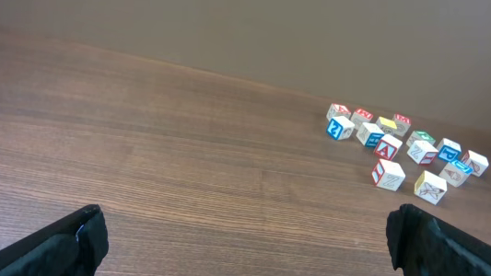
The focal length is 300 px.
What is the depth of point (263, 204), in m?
0.34
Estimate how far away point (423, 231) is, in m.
0.08
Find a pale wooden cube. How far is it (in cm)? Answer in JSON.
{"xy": [430, 189], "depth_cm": 41.6}
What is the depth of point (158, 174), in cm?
34.1
